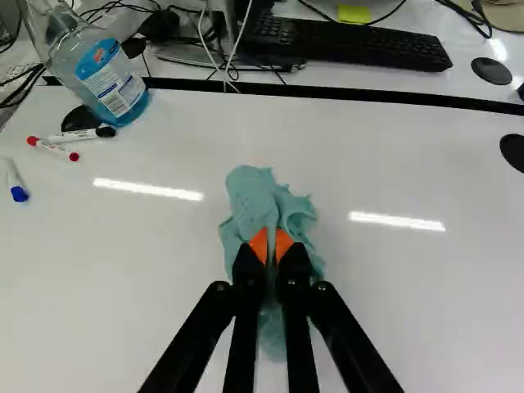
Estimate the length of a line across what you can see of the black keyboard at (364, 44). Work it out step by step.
True size ~ 42.4 cm
Edge pixels: (244, 33), (447, 53)
Size in the image = sqrt((447 - 244)**2 + (53 - 33)**2) = 204 px
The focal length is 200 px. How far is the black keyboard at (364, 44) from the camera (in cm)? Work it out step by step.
Depth = focal length * true size / size in the image = 200 * 42.4 / 204 = 41.6 cm
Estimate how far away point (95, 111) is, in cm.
33.6
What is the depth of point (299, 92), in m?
0.40
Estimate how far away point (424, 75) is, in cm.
40.0
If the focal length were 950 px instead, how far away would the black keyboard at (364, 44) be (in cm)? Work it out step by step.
Depth = focal length * true size / size in the image = 950 * 42.4 / 204 = 197.5 cm
